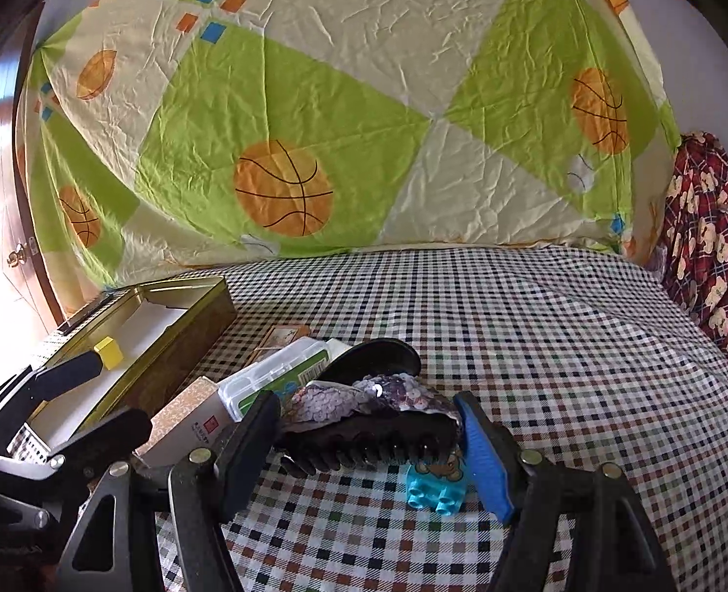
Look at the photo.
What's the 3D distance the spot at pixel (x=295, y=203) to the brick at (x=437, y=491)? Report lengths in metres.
About 0.416 m
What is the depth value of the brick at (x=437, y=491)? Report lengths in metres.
About 0.121 m
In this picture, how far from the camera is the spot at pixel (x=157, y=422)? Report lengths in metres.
About 0.150 m
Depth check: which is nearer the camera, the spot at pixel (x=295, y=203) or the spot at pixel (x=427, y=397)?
The spot at pixel (x=427, y=397)
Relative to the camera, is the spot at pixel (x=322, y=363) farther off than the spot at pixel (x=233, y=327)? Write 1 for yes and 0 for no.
0
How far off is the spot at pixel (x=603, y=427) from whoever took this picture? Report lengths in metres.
About 0.150 m
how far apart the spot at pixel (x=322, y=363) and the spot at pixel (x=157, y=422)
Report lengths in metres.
About 0.121 m
